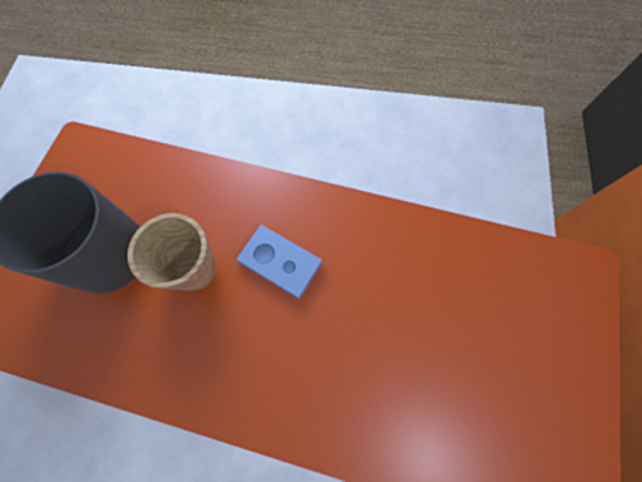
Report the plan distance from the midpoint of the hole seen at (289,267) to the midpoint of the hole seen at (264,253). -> 3cm
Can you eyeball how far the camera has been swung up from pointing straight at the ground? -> 19°
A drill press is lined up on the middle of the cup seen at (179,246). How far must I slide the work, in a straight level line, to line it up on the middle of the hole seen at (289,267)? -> 10cm
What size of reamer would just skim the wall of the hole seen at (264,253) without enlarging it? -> 2cm
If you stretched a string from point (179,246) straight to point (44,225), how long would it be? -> 13cm
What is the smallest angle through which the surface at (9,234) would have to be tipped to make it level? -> 90°
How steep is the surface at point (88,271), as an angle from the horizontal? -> 89°
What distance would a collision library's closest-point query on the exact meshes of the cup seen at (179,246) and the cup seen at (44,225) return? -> 2cm
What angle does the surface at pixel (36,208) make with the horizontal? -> 89°
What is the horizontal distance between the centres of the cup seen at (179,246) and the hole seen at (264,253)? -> 8cm
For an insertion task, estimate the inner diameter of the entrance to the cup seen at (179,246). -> 6cm
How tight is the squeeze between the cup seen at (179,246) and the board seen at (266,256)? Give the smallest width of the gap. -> 2cm
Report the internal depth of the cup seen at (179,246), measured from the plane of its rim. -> 7cm
